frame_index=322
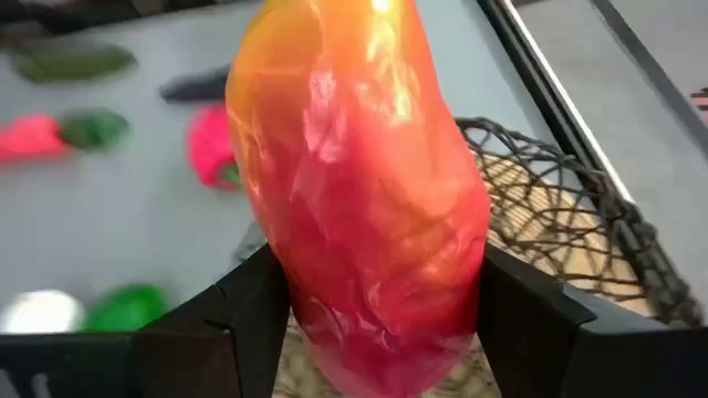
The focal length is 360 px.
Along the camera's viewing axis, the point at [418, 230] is 0.075 m out.
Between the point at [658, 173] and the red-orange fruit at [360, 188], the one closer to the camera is the red-orange fruit at [360, 188].
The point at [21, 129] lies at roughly 0.368 m from the camera.
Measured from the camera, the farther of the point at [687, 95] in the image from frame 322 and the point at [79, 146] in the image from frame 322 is the point at [687, 95] in the image from frame 322.
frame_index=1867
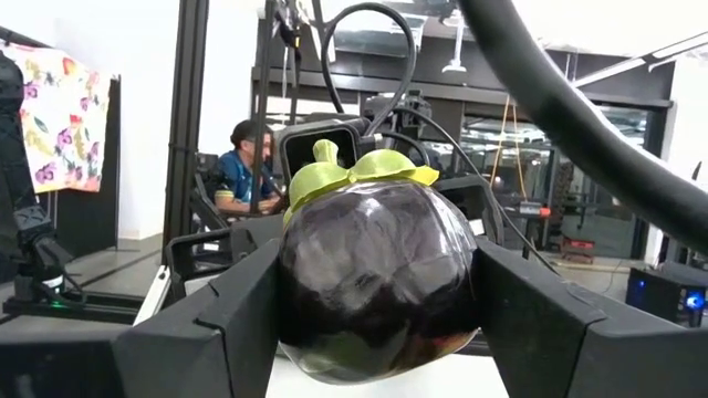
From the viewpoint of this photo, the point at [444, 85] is 4.384 m away.
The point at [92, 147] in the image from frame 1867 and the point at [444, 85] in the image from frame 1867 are 3.739 m apart.
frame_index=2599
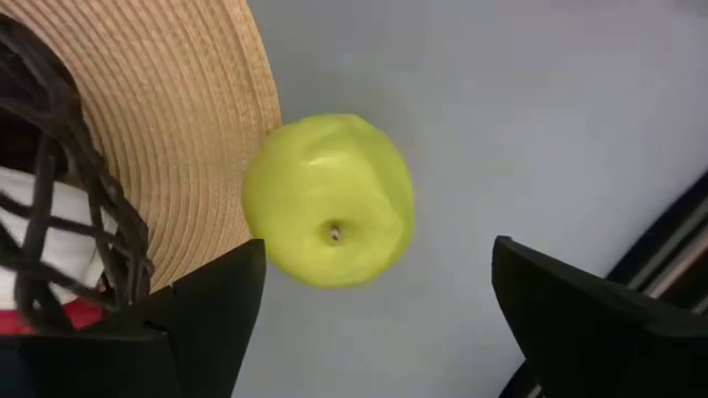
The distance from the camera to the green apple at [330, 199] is 0.134 m.
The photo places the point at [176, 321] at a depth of 0.062 m.
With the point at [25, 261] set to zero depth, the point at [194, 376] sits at -0.081 m.
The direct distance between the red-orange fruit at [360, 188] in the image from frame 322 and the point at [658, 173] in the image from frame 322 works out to 1.617 m.
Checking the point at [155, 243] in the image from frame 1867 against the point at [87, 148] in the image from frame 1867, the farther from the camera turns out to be the point at [155, 243] in the image from frame 1867.
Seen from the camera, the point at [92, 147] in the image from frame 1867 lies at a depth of 3.091 m.
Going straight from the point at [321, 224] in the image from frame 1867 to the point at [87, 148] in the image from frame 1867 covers 3.735 m.
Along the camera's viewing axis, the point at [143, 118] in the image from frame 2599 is 0.175 m out.
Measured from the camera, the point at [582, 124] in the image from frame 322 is 0.378 m away.
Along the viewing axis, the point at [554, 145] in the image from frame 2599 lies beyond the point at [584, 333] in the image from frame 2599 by 0.116 m.
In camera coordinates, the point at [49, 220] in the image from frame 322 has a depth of 0.367 m.
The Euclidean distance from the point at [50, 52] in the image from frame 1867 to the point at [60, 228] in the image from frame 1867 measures 1.372 m.
